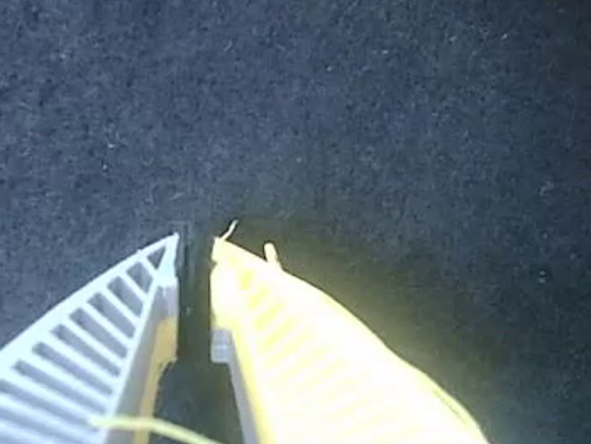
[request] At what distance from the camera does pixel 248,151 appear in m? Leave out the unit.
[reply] 0.135
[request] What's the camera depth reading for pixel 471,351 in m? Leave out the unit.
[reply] 0.138
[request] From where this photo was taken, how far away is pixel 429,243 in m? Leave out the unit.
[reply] 0.138
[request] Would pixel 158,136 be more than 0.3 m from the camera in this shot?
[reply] No
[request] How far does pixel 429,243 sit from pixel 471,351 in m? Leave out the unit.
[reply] 0.020
